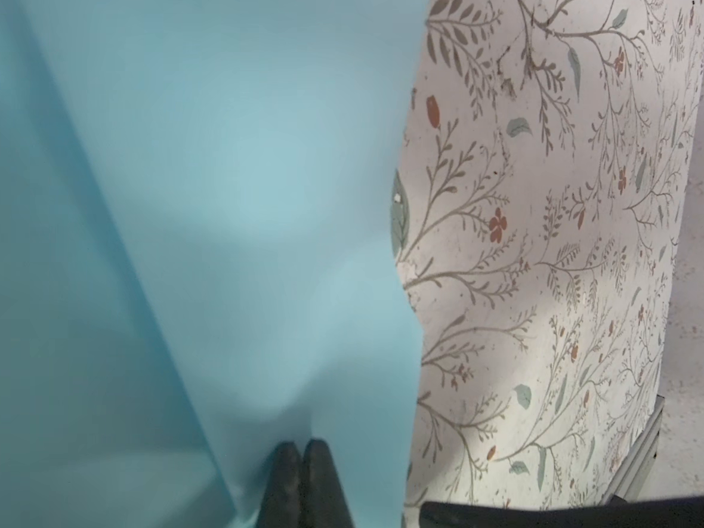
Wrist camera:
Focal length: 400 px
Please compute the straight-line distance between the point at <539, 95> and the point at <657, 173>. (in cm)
About 26.5 cm.
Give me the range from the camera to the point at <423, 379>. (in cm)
About 14.8 cm.
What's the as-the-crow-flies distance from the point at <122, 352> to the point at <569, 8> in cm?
About 22.4 cm.
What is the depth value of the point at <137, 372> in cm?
About 7.2 cm.
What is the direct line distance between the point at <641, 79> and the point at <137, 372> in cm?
About 35.3 cm.
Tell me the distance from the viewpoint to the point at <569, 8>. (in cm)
About 19.1 cm.
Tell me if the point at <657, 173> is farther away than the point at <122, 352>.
Yes.
